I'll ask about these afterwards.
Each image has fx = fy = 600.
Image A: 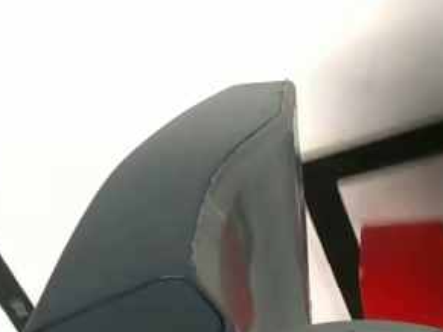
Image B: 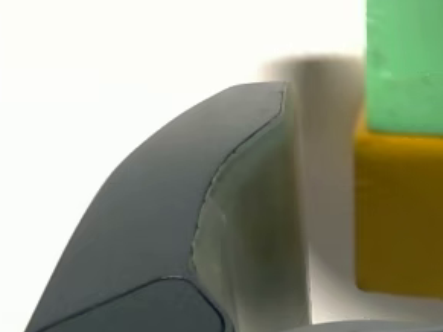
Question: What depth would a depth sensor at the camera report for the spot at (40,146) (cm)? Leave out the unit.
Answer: 19.9

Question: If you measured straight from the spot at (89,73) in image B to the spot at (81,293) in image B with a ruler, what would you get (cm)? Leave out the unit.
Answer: 11.1

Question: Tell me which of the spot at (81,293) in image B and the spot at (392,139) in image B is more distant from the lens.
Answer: spot at (392,139) in image B

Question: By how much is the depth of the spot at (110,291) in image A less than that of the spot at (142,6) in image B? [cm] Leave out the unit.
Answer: 8.4

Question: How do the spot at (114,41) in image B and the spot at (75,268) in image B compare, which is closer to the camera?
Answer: spot at (75,268) in image B

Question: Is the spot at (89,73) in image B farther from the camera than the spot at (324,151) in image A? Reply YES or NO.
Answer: NO

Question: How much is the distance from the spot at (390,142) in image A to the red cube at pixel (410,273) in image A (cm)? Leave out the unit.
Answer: 5.8

